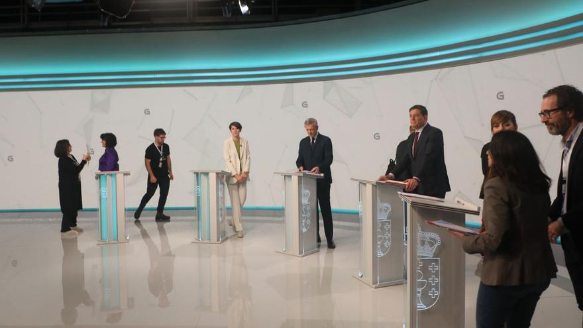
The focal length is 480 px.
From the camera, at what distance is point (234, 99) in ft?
29.3

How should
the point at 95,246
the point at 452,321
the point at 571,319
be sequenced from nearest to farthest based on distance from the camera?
the point at 452,321, the point at 571,319, the point at 95,246

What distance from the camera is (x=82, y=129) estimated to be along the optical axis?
9.04m

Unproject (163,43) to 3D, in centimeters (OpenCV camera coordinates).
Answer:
(-240, -227, 893)

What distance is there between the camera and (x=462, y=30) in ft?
21.9

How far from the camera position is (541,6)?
18.9 feet

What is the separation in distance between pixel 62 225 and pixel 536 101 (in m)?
6.72

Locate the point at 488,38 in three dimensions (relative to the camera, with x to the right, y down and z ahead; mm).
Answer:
(2610, -1667, 6293)

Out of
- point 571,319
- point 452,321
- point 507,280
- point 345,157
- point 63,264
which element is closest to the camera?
point 507,280

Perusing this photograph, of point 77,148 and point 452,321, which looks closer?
point 452,321

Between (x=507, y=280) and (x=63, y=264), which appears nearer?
(x=507, y=280)

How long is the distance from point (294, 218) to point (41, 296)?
265 centimetres

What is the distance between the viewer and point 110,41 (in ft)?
29.2

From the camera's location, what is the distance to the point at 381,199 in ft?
13.9

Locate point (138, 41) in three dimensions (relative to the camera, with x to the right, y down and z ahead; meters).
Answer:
(-2.88, -2.30, 8.91)

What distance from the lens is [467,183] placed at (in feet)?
21.9

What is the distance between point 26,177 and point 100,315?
21.8 feet

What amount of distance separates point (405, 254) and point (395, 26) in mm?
4350

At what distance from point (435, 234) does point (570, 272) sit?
72 cm

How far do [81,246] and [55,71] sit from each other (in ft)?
14.4

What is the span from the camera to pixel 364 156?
26.2ft

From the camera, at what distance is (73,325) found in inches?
132

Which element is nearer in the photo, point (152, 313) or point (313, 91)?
point (152, 313)
